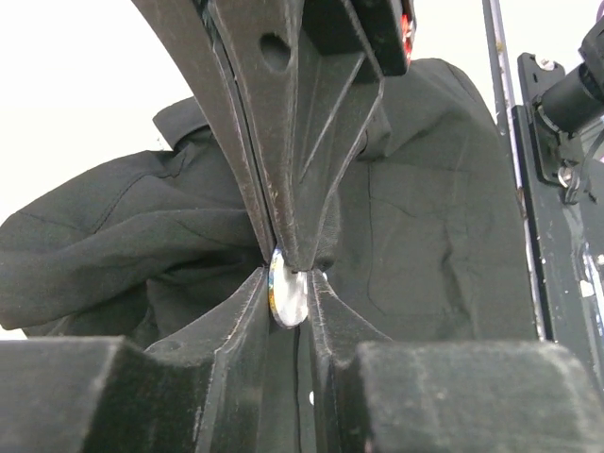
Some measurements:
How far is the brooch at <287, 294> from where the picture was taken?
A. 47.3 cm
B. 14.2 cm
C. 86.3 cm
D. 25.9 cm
B
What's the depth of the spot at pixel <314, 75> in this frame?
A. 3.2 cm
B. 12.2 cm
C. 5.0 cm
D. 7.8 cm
B
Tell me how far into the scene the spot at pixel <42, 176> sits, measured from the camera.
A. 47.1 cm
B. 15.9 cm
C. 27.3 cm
C
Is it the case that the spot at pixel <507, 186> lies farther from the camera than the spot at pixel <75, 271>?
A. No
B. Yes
B
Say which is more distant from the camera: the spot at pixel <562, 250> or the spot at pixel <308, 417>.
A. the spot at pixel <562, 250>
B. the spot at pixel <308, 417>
A
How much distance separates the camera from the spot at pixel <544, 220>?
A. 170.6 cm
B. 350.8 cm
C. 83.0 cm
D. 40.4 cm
D
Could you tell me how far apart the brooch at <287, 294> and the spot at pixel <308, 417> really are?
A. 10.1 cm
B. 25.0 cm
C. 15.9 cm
C
